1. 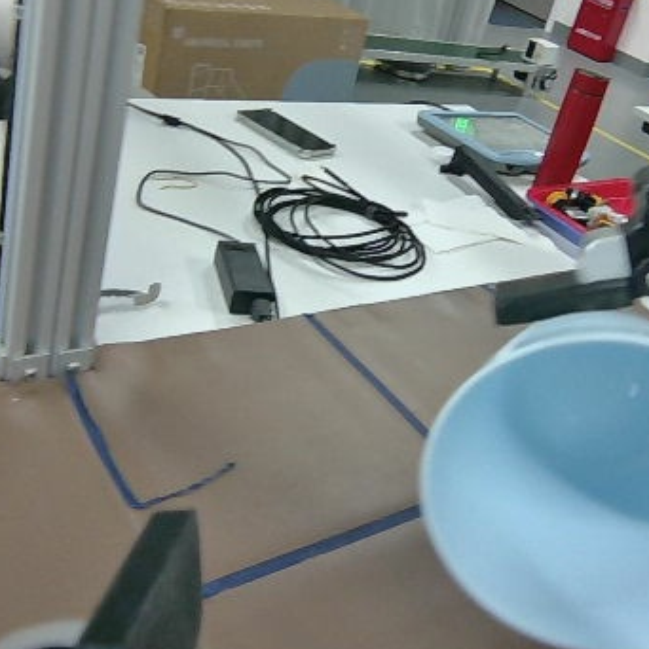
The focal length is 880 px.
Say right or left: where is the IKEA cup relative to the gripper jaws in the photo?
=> right
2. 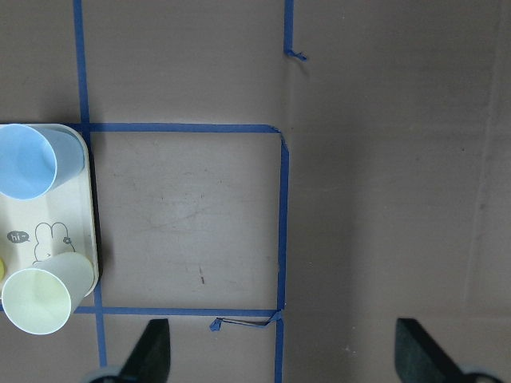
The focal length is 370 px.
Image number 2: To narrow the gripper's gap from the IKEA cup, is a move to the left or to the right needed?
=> left
